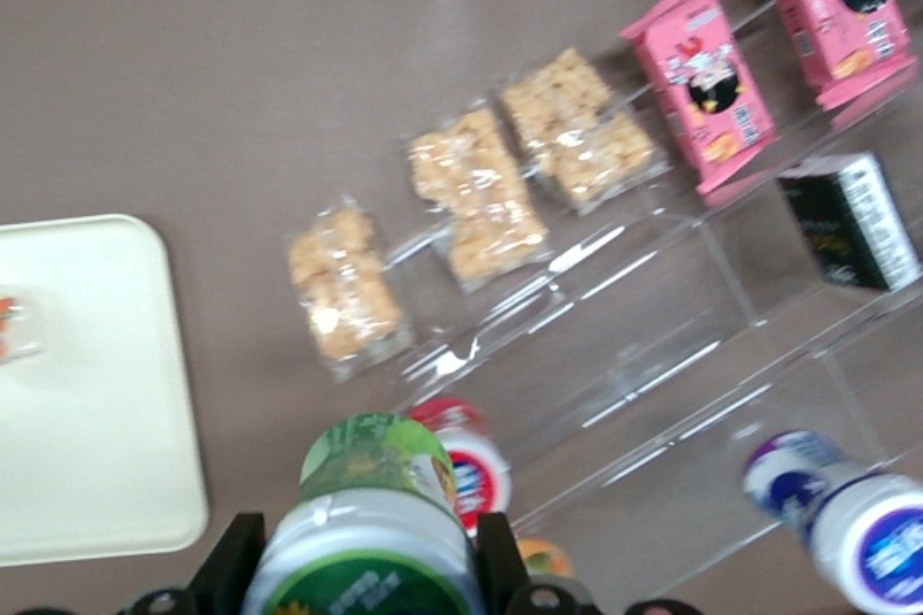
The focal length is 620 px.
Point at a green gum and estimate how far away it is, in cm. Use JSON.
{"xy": [368, 588], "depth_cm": 12.6}
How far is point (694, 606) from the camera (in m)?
0.51
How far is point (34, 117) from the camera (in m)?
0.45
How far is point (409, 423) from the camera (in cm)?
19.9
